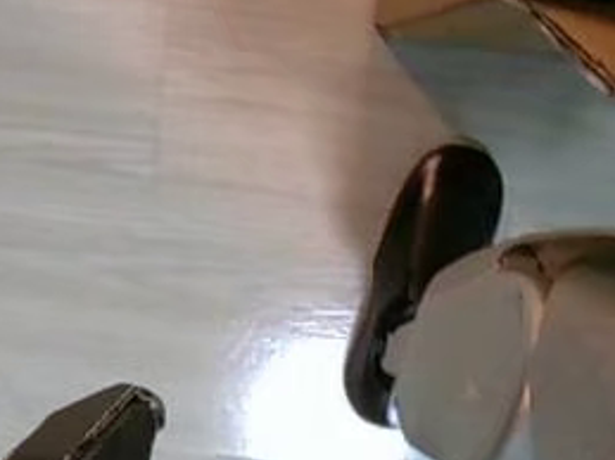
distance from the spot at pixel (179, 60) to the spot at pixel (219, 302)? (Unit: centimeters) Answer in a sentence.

The segment joining the spot at pixel (179, 60) and the spot at pixel (219, 302) has a length of 15.1 cm.

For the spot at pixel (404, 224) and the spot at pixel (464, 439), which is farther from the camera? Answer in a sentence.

Comparing the spot at pixel (464, 439) and the spot at pixel (404, 224), the more distant object is the spot at pixel (404, 224).

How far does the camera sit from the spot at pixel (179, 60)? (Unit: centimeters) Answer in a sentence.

From the viewpoint of this photo, the spot at pixel (179, 60) is 59.8 cm away.

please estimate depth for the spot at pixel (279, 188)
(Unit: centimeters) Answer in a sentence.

The z-distance from the camera to the spot at pixel (279, 188) is 61.4 cm.

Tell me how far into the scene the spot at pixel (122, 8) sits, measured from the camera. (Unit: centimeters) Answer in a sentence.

The spot at pixel (122, 8) has a depth from the camera of 59.2 cm.

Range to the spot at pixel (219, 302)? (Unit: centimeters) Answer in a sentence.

The camera sees the spot at pixel (219, 302) at a depth of 62.5 cm.

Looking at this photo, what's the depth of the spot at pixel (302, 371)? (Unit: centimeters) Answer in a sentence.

The camera depth at the spot at pixel (302, 371) is 63.6 cm.

